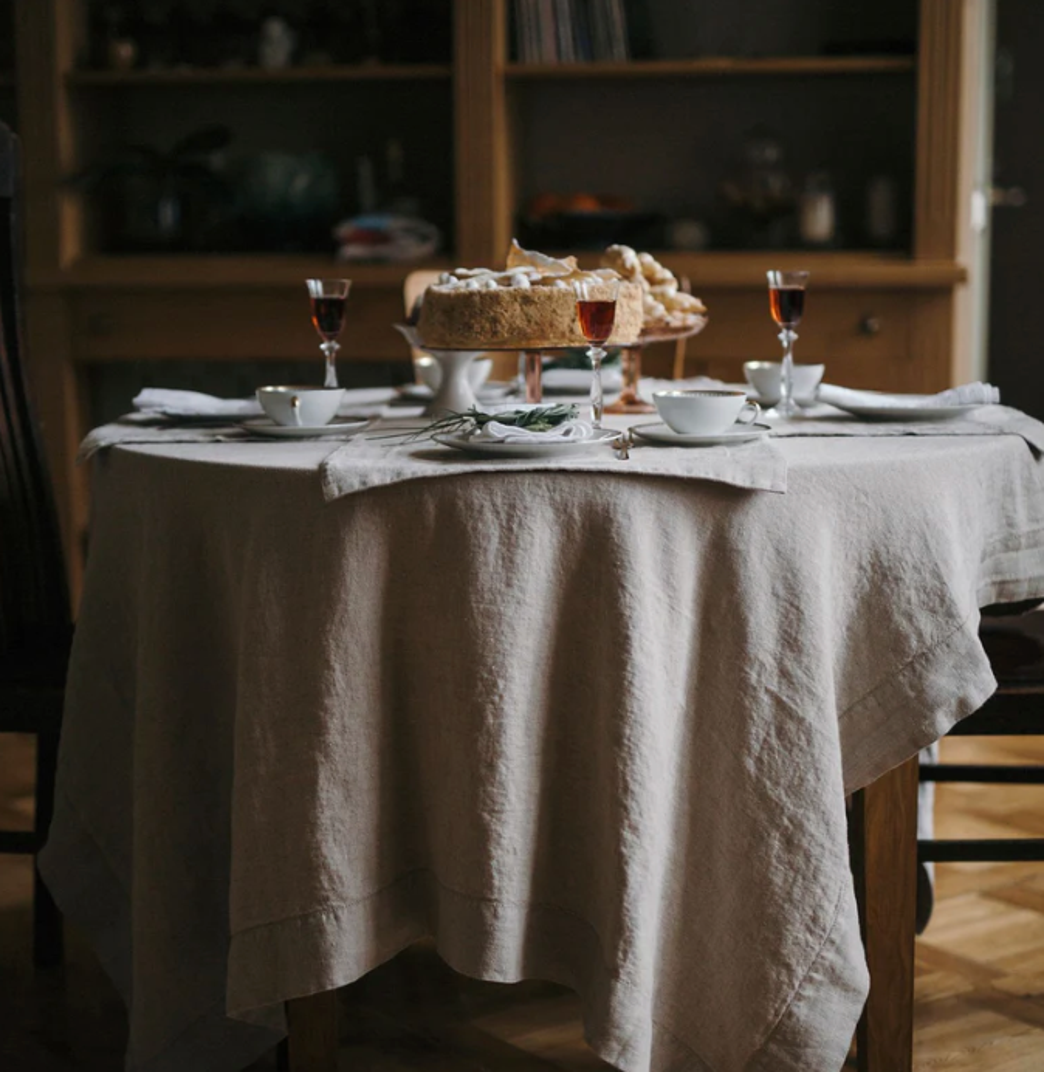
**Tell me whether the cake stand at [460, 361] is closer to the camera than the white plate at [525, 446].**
No.

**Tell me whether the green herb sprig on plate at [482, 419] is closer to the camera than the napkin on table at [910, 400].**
Yes.

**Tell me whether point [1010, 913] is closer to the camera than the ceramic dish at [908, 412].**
No.

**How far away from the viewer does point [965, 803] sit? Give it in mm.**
Approximately 3393 millimetres.

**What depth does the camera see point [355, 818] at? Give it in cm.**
Approximately 210.7 centimetres.

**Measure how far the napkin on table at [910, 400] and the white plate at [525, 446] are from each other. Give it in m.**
Approximately 0.732 metres.

